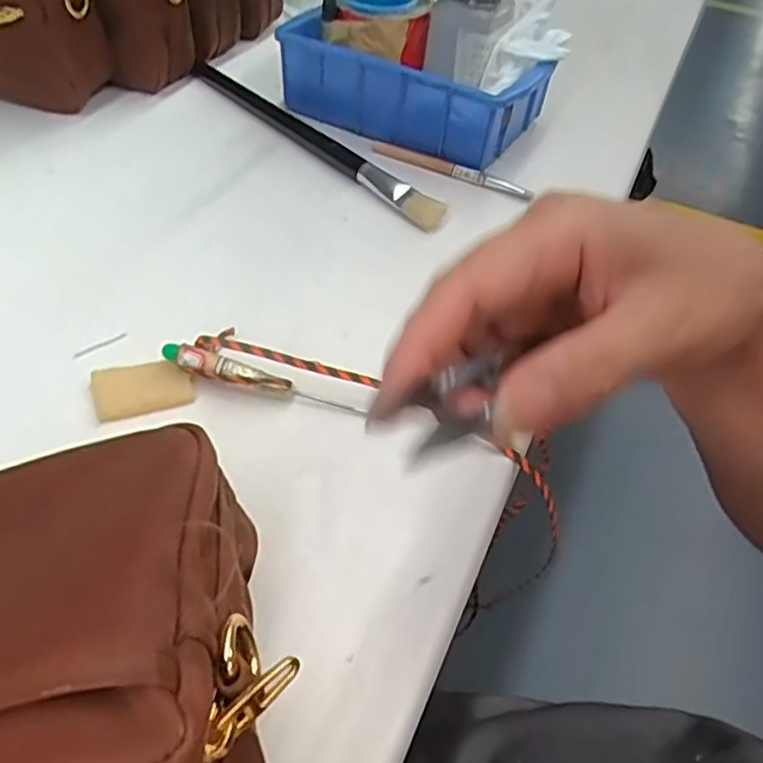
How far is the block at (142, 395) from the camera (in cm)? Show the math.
Edge pixels: (91, 396), (191, 379)
Actual size parallel to the image plane ≈ 5.1 cm
Apparent size = √((191 − 91)² + (396 − 379)²) = 101 px
Focal length ≈ 690 px
Distance = focal length × actual size / apparent size = 690 × 5.1 / 101 = 34.8 cm
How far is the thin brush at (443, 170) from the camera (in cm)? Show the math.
Edge pixels: (373, 145), (534, 196)
Actual size parallel to the image plane ≈ 12.4 cm
Apparent size = √((534 − 373)² + (196 − 145)²) = 169 px
Distance = focal length × actual size / apparent size = 690 × 12.4 / 169 = 50.6 cm
